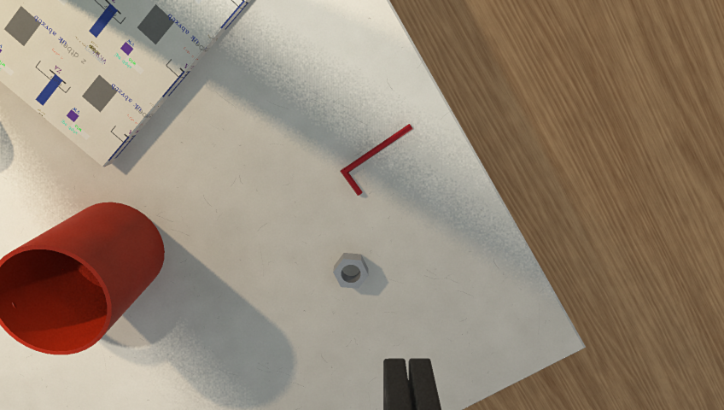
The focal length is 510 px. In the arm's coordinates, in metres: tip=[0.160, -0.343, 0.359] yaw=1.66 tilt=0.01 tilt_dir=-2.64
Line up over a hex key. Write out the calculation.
Hex key: at (370, 155)
Where the gripper would land: (375, 150)
Offset right in the picture ≈ -0.004 m
Offset up in the picture ≈ -0.003 m
Picture right, in the arm's axes = (cos(yaw), sin(yaw)) = (cos(1.66), sin(1.66)) = (-0.089, 0.996)
Picture up, in the arm's axes = (-sin(yaw), cos(yaw)) = (-0.996, -0.089)
Move = offset right × picture right + offset up × picture up = -0.004 × (-0.089, 0.996) + (-0.003) × (-0.996, -0.089) = (0.003, -0.004) m
Target = tip + move = (0.160, -0.343) + (0.003, -0.004) = (0.163, -0.347) m
Length of the move = √(0.003² + (-0.004)²) = 0.005 m
Lined up already (within 0.02 m)? 0.005 < 0.02, so yes
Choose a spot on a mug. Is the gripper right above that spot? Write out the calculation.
Mug: at (66, 289)
Where the gripper would land: (375, 150)
Offset right in the picture ≈ -0.249 m
Offset up in the picture ≈ -0.105 m
Picture right, in the arm's axes = (cos(yaw), sin(yaw)) = (cos(1.66), sin(1.66)) = (-0.089, 0.996)
Picture up, in the arm's axes = (-sin(yaw), cos(yaw)) = (-0.996, -0.089)
Move = offset right × picture right + offset up × picture up = -0.249 × (-0.089, 0.996) + (-0.105) × (-0.996, -0.089) = (0.127, -0.239) m
Target = tip + move = (0.160, -0.343) + (0.127, -0.239) = (0.287, -0.582) m
Length of the move = √(0.127² + (-0.239)²) = 0.271 m
Lined up (within 0.02 m)? 0.271 ≥ 0.02, so no
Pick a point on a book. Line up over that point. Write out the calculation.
Book: at (105, 61)
Where the gripper would land: (375, 150)
Offset right in the picture ≈ -0.198 m
Offset up in the picture ≈ 0.071 m
Picture right, in the arm's axes = (cos(yaw), sin(yaw)) = (cos(1.66), sin(1.66)) = (-0.089, 0.996)
Picture up, in the arm's axes = (-sin(yaw), cos(yaw)) = (-0.996, -0.089)
Move = offset right × picture right + offset up × picture up = -0.198 × (-0.089, 0.996) + 0.071 × (-0.996, -0.089) = (-0.053, -0.204) m
Target = tip + move = (0.160, -0.343) + (-0.053, -0.204) = (0.107, -0.547) m
Length of the move = √((-0.053)² + (-0.204)²) = 0.211 m
Lined up already (within 0.02 m)? 0.211 ≥ 0.02, so no
